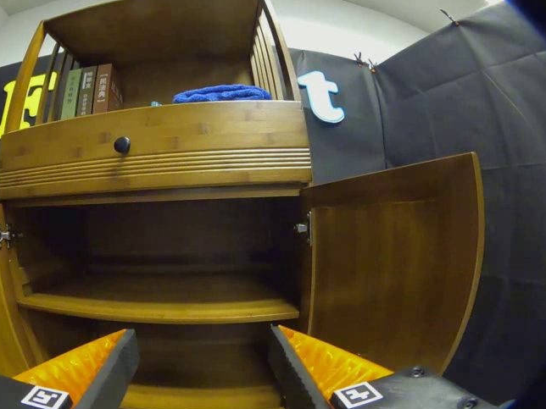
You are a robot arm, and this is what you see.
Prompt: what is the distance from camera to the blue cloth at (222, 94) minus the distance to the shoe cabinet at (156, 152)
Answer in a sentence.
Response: In this image, the blue cloth at (222, 94) is behind the shoe cabinet at (156, 152) by roughly 11.6 centimetres.

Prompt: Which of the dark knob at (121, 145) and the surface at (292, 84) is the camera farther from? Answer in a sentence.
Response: Of the dark knob at (121, 145) and the surface at (292, 84), the more remote from the camera is the surface at (292, 84).

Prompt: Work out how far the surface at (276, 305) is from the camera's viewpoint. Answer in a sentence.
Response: By my estimate, the surface at (276, 305) is 44.8 centimetres from the camera.

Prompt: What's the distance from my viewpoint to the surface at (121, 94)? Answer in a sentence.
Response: From the lens, the surface at (121, 94) is about 64.7 centimetres away.

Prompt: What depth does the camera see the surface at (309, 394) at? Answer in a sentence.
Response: Measured from the camera, the surface at (309, 394) is 7.2 centimetres away.

